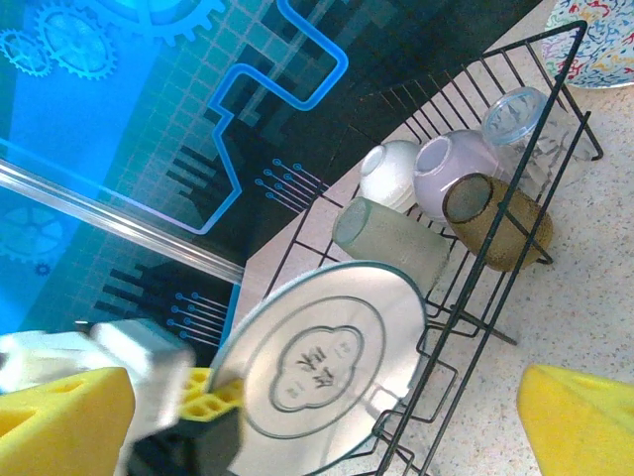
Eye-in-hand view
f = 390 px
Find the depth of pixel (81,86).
Approximately 70.1 centimeters.
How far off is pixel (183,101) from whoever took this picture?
Approximately 70.7 centimeters.
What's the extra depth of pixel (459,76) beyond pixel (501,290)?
Approximately 22.5 centimeters.
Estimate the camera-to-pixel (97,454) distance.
Approximately 8.0 centimeters.
